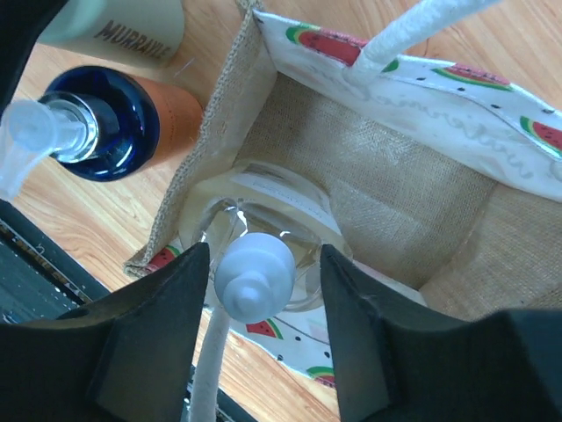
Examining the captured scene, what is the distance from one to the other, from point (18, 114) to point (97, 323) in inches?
4.35

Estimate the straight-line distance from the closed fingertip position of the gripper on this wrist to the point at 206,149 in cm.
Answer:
5.2

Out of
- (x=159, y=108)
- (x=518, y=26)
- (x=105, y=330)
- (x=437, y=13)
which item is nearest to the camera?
(x=105, y=330)

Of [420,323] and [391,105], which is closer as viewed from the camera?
[420,323]

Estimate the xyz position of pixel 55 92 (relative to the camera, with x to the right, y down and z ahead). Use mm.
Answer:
(-103, -53, 155)

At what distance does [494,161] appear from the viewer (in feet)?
0.721

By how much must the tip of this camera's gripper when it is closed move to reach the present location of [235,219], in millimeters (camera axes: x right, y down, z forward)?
(-13, -15, 5)

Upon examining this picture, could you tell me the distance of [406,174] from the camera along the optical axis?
0.292 metres

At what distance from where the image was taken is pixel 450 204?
295mm

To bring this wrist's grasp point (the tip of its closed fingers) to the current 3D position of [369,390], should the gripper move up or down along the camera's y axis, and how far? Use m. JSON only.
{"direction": "down", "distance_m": 0.018}

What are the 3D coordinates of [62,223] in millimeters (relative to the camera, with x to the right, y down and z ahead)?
(-207, 14, 325)

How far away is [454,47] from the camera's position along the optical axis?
0.867 feet

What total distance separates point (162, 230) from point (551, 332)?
5.84 inches

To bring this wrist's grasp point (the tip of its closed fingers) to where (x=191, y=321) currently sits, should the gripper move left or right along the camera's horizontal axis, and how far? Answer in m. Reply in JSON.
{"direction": "left", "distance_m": 0.024}

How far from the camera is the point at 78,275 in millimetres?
339

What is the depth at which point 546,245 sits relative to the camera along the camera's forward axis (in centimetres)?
19.7

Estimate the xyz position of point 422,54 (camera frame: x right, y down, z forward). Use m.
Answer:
(0.114, -0.122, 0.267)

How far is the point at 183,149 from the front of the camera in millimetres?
257

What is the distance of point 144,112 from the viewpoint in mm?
180

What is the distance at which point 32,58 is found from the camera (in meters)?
0.288

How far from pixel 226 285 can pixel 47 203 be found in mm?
284

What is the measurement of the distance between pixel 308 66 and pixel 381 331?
0.169 metres

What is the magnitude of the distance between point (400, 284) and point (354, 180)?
107mm

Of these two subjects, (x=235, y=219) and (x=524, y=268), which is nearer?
(x=235, y=219)

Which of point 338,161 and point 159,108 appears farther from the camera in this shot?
point 338,161

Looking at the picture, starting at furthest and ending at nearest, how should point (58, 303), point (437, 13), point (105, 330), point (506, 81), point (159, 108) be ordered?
point (58, 303) > point (159, 108) > point (506, 81) > point (437, 13) > point (105, 330)

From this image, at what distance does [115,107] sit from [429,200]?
251 millimetres
